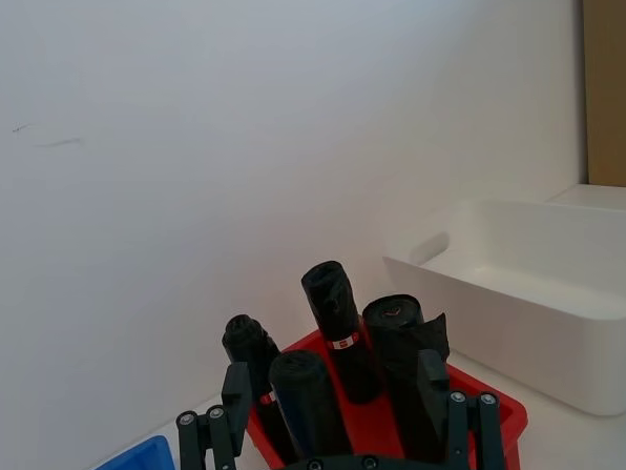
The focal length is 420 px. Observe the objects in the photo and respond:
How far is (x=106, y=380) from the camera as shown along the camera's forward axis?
1.549ft

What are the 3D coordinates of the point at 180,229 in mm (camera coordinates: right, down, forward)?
(-154, -6, 482)

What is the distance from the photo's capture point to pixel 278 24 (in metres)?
0.49

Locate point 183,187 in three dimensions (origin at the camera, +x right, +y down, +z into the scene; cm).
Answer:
(-14.9, -5.4, 47.6)

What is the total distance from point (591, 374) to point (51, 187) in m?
0.52

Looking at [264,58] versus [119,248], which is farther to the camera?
[264,58]

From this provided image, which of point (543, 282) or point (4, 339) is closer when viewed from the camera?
point (4, 339)

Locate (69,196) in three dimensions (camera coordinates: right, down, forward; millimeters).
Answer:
(-249, -40, 423)

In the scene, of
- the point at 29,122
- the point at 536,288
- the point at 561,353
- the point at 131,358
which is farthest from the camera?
the point at 536,288

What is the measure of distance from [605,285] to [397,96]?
36.2cm

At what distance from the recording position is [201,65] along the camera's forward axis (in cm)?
46.1

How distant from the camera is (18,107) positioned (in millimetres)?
391

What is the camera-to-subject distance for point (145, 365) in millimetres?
491

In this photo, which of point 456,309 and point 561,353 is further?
point 456,309

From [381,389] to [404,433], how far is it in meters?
0.11

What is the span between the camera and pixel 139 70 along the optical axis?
1.421 feet

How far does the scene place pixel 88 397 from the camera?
1.530ft

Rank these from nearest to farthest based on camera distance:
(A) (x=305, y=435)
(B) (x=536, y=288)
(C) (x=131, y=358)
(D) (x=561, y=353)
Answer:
(A) (x=305, y=435)
(D) (x=561, y=353)
(C) (x=131, y=358)
(B) (x=536, y=288)

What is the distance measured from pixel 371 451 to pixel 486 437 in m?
0.29

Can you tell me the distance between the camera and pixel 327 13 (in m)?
0.52

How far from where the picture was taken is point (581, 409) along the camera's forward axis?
0.36m

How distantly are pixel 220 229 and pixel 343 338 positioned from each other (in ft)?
0.66

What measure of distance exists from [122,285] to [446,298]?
1.174ft
